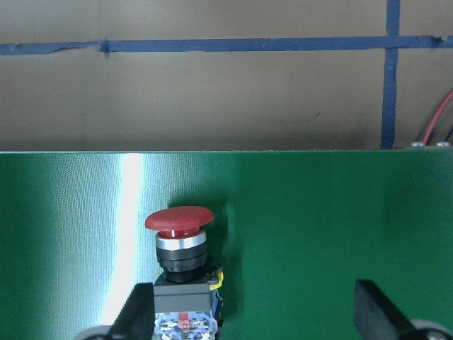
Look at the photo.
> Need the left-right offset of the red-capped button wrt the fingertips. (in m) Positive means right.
-0.039
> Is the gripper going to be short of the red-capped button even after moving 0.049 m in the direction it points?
no
